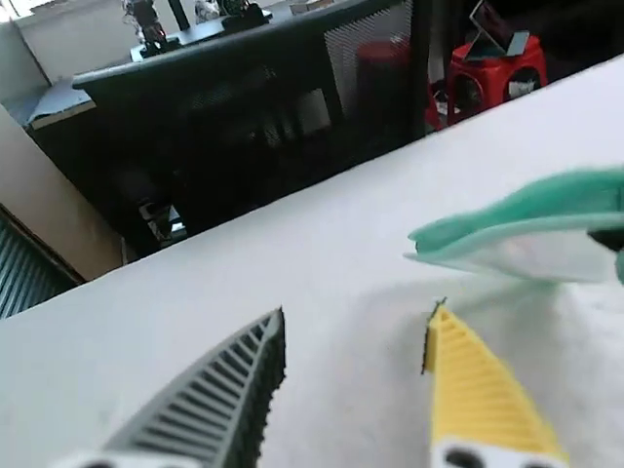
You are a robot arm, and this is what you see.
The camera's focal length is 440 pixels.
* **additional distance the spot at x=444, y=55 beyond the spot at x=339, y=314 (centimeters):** 163.0
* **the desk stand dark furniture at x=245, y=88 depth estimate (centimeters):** 53.7
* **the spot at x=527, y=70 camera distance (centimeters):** 171.2
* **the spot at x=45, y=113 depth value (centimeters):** 123.4
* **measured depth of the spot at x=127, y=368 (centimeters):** 38.4
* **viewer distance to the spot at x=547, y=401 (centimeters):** 26.2
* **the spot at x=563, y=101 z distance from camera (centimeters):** 54.0
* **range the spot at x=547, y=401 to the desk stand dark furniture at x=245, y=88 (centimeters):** 44.9
